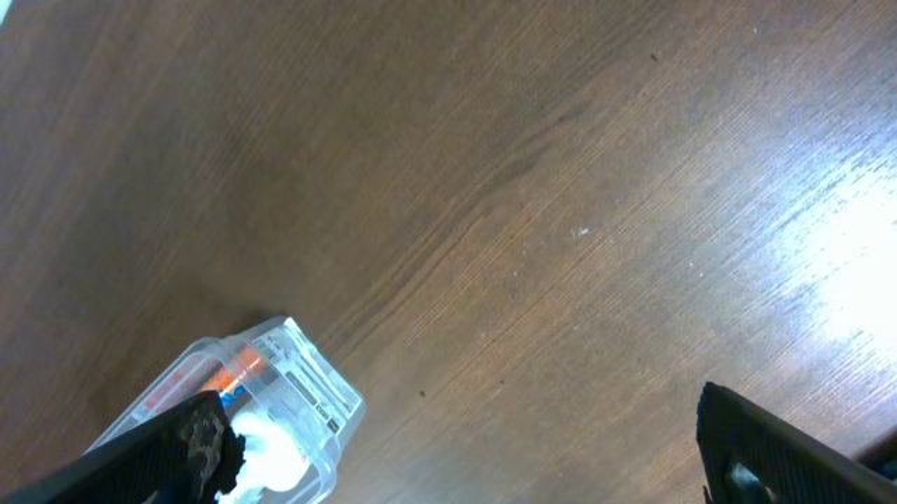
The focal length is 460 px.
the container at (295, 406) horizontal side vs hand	left
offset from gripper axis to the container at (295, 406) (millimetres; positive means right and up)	-106, -161
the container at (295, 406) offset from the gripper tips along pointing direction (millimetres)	172
